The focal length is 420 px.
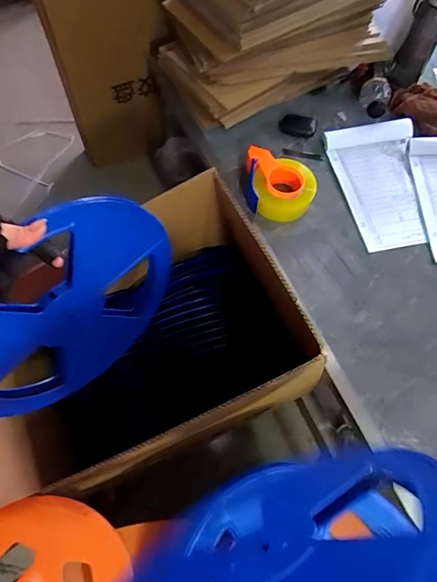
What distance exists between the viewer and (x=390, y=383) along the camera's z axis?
0.797 m

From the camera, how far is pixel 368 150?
39.40 inches

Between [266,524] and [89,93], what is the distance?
115.2 cm

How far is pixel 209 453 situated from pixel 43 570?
0.571 metres

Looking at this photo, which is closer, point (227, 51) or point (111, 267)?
point (111, 267)

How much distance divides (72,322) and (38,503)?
0.293 meters

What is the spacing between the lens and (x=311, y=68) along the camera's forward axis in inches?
39.65

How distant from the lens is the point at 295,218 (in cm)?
91.2

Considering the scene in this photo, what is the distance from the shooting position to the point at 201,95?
971mm

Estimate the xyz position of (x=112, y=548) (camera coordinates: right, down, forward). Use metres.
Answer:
(-0.151, 0.354, 0.586)

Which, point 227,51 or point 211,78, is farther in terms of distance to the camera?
point 211,78

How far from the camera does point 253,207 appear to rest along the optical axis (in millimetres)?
914

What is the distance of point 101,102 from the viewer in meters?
1.169

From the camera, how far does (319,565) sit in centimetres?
32.6

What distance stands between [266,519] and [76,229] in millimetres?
360

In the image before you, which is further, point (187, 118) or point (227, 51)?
point (187, 118)

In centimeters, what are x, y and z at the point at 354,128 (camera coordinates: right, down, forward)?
(31.9, -39.6, 101.0)

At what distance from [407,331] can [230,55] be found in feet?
2.155

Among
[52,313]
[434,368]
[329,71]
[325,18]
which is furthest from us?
[329,71]

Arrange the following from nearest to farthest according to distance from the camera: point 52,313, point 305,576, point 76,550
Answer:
point 305,576 < point 52,313 < point 76,550

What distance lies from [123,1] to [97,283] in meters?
0.886

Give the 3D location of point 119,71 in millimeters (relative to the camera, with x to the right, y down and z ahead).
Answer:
(-287, -635, 1138)

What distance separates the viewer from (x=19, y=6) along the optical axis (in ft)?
6.045
